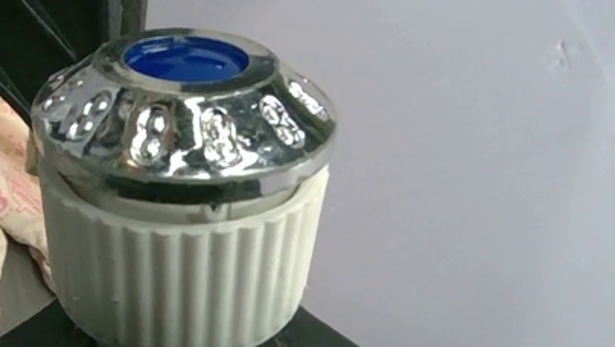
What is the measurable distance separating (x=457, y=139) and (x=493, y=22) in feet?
0.431

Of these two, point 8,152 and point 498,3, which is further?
point 498,3

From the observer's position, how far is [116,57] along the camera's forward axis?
8.2 centimetres

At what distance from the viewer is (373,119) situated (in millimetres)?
740

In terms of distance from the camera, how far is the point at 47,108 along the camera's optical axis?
76 millimetres

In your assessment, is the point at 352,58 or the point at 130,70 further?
the point at 352,58

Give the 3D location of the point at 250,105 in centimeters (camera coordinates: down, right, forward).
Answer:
(-0.8, -0.7, 7.7)

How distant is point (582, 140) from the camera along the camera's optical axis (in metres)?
0.687

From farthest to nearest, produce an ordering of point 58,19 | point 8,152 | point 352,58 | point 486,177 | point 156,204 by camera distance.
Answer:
point 352,58, point 486,177, point 8,152, point 58,19, point 156,204

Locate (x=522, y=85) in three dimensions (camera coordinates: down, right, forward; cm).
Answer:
(-8.8, 21.2, 71.3)

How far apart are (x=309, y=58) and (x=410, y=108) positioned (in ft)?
0.427

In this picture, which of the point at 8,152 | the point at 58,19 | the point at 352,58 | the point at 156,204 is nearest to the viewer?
the point at 156,204

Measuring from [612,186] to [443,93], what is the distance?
7.07 inches

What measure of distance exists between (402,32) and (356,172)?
0.539ft

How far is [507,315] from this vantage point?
0.663 meters

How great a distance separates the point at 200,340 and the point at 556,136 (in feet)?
2.178

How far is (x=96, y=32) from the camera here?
7.11 inches

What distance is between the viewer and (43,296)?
63.5 cm

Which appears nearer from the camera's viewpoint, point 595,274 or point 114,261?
point 114,261

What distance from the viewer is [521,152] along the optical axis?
698 mm

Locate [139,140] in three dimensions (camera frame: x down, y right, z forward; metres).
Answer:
(-0.004, -0.019, 0.071)

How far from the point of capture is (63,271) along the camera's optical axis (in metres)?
0.081

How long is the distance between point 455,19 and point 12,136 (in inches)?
19.03
